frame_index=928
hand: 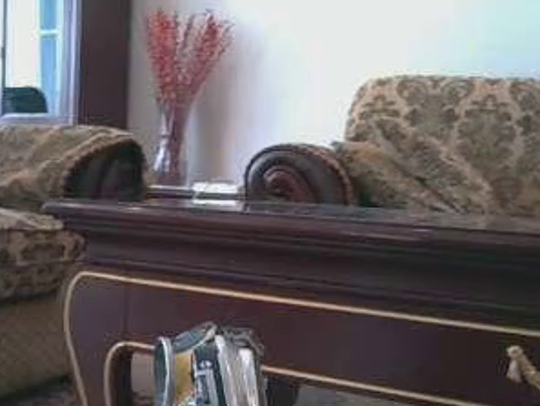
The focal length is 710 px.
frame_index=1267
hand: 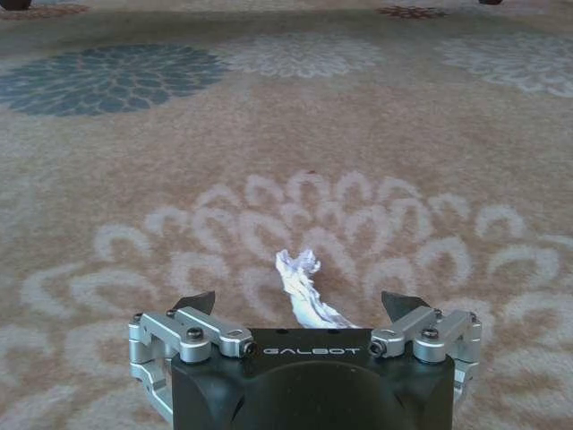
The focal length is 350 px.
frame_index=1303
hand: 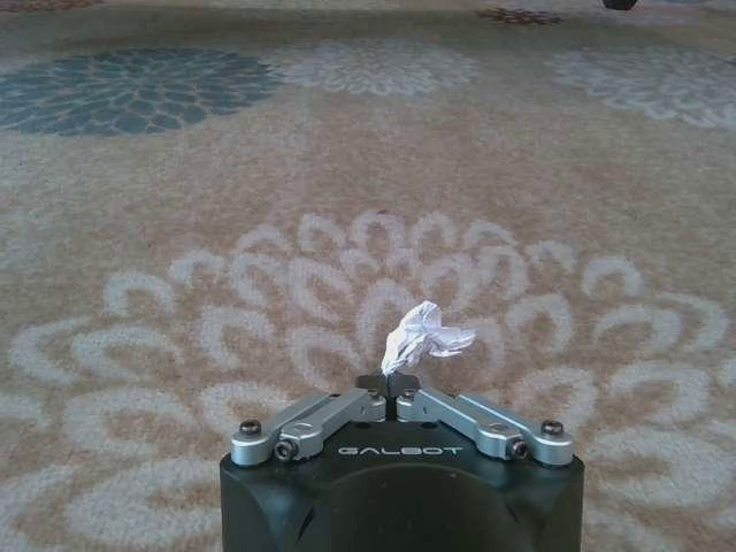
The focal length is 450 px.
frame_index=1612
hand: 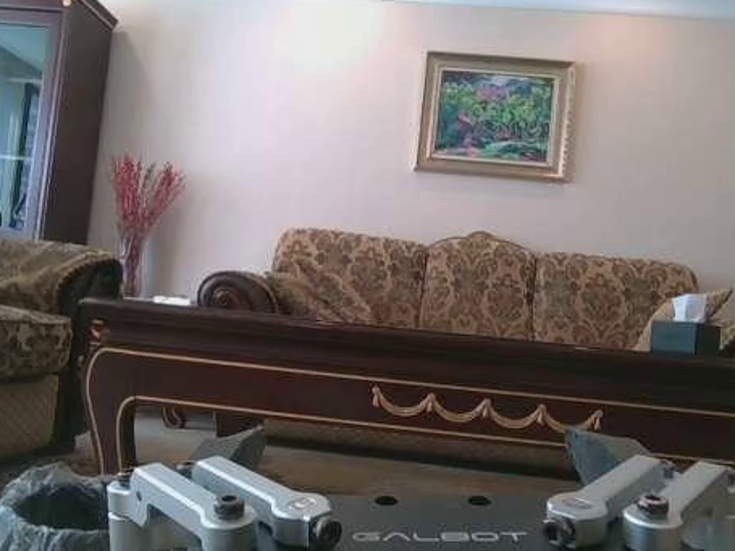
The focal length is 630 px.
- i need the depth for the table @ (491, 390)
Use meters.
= 1.22
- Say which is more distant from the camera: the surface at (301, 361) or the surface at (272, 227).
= surface at (272, 227)
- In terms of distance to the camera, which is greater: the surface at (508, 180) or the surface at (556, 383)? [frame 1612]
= surface at (508, 180)
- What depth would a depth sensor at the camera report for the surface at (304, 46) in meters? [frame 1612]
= 3.49
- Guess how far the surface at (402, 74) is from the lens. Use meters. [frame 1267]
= 0.57
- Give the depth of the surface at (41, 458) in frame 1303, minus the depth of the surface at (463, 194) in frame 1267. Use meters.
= -0.12
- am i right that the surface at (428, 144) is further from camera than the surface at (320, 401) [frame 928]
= yes
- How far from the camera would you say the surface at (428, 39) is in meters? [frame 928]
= 2.88
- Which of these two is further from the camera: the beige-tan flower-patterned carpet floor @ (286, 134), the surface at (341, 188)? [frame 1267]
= beige-tan flower-patterned carpet floor @ (286, 134)
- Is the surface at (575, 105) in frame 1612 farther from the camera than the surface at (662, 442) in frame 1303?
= yes
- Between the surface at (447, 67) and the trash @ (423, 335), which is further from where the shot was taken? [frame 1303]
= surface at (447, 67)
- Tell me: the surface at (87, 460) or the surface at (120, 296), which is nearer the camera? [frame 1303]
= surface at (87, 460)
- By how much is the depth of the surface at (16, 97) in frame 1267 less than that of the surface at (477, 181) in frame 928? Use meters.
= 1.61
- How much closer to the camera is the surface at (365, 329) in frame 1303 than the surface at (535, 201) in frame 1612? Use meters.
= 3.03
